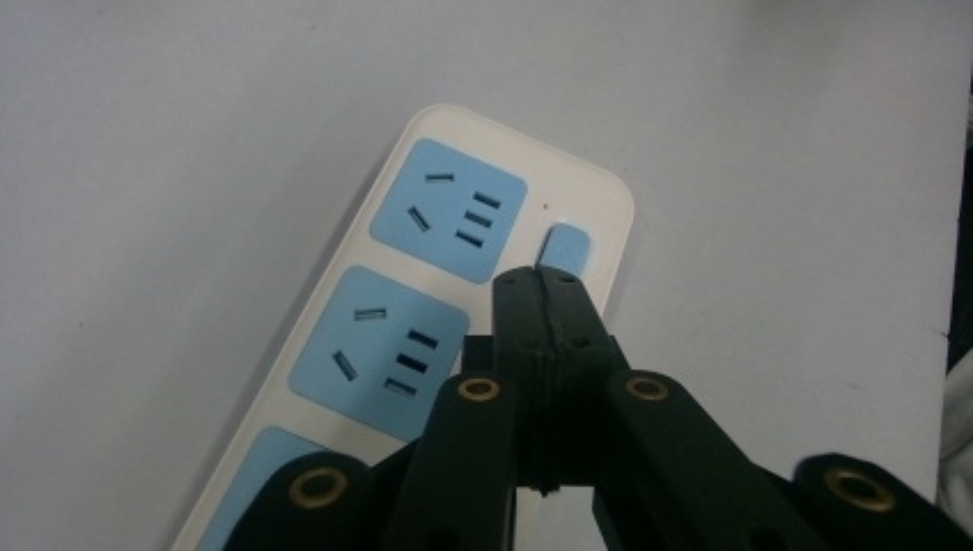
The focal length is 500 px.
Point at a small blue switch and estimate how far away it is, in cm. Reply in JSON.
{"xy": [563, 246], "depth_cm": 13.7}
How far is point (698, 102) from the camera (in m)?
0.196
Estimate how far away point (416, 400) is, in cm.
12.1
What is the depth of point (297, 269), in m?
0.155
